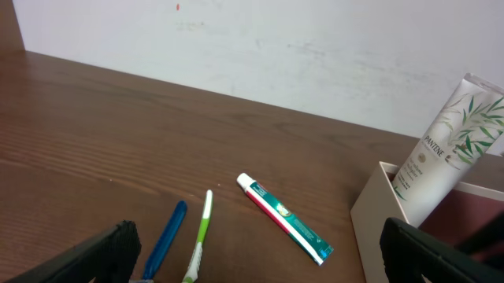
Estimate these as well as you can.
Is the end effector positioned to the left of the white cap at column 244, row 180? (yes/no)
no
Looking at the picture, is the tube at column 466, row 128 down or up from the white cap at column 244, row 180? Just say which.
up
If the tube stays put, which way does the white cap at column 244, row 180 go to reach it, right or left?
right
